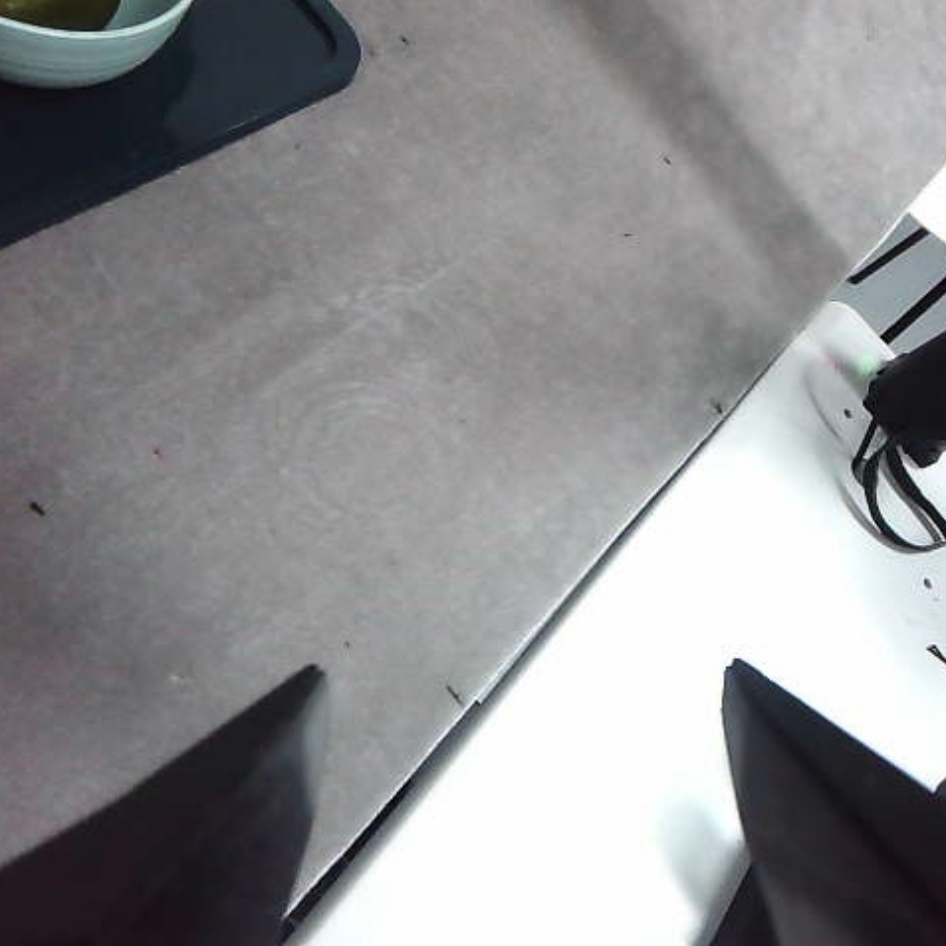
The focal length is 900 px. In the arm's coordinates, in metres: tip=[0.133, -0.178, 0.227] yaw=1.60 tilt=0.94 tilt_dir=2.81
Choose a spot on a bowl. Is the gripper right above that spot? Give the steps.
Bowl: pixel (38, 44)
Where the gripper would land: (247, 849)
Gap right in the picture ≈ -0.119 m
Gap up in the picture ≈ 0.254 m
Picture right, in the arm's axes = (cos(yaw), sin(yaw)) = (cos(1.60), sin(1.60)) = (-0.029, 1.000)
Picture up, in the arm's axes = (-sin(yaw), cos(yaw)) = (-1.000, -0.029)
Move = gap right × picture right + gap up × picture up = -0.119 × (-0.029, 1.000) + 0.254 × (-1.000, -0.029) = (-0.251, -0.126) m
New position = tip + move = (0.133, -0.178) + (-0.251, -0.126) = (-0.118, -0.304) m
Distance to move = √((-0.251)² + (-0.126)²) = 0.281 m
Lined up (within 0.02 m)? 0.281 ≥ 0.02, so no
